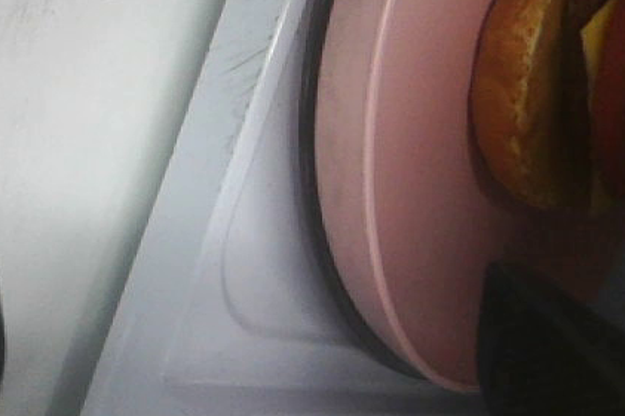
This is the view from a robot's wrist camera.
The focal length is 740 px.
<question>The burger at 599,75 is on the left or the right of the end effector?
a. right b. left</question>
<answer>a. right</answer>
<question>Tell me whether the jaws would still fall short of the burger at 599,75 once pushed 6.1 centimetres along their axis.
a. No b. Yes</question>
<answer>b. Yes</answer>
